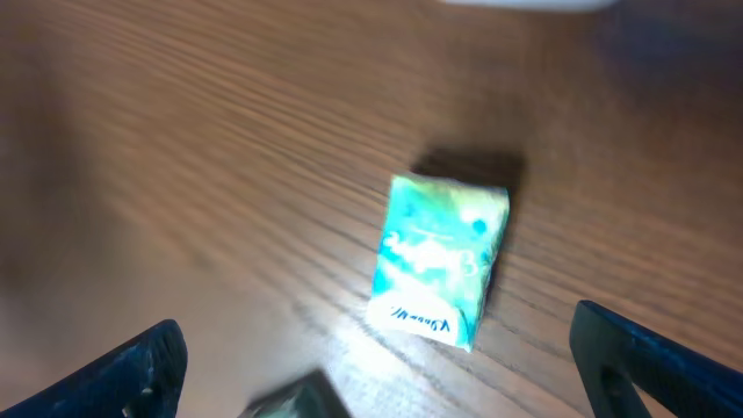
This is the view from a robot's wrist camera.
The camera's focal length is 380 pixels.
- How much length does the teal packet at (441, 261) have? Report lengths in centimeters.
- 7.3 cm
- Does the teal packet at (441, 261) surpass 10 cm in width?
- nope
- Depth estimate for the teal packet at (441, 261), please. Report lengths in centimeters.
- 16.4 cm
